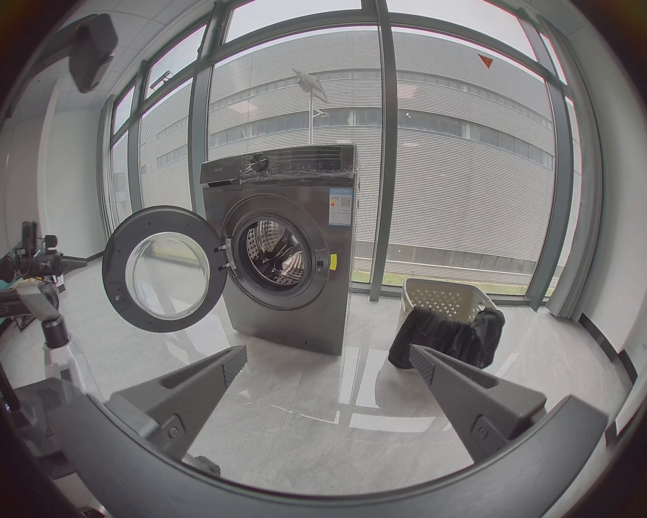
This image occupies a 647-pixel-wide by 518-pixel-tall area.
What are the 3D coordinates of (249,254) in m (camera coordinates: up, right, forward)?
(0.020, -0.330, 0.743)

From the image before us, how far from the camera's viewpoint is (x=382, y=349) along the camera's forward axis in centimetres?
78.5

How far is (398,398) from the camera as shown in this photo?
538mm

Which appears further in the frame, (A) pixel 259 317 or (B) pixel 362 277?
(B) pixel 362 277

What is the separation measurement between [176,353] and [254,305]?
1.768 ft

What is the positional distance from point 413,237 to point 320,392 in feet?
3.450

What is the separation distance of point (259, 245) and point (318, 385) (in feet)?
2.436

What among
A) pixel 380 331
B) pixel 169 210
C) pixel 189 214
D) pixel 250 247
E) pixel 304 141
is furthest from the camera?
pixel 304 141

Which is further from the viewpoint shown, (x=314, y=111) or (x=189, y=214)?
(x=314, y=111)

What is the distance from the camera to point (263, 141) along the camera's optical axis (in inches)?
43.00

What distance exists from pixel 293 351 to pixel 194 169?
1.558m

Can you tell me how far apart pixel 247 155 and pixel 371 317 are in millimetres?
1031

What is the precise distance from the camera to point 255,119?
104.4 cm

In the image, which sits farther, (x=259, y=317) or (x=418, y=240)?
(x=418, y=240)

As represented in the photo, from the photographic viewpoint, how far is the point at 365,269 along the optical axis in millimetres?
1248

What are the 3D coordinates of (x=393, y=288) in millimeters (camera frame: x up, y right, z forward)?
(-223, 516, 1225)

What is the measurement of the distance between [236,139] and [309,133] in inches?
24.34

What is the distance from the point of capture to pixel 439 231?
3.428 feet

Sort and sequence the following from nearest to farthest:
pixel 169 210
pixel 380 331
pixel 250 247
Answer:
pixel 169 210, pixel 250 247, pixel 380 331

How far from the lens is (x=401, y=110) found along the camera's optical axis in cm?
80.4

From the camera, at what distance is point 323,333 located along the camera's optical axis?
69.9 cm

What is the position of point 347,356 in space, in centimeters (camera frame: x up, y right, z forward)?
(-46.2, 11.3, 75.6)

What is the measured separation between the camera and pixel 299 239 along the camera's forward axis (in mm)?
573
